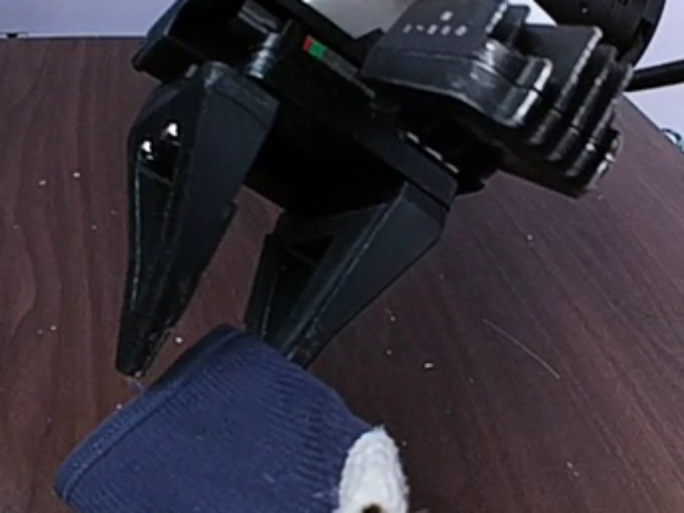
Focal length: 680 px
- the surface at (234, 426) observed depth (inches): 6.3
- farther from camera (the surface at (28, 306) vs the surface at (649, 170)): surface at (649, 170)
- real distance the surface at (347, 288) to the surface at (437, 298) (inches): 8.3
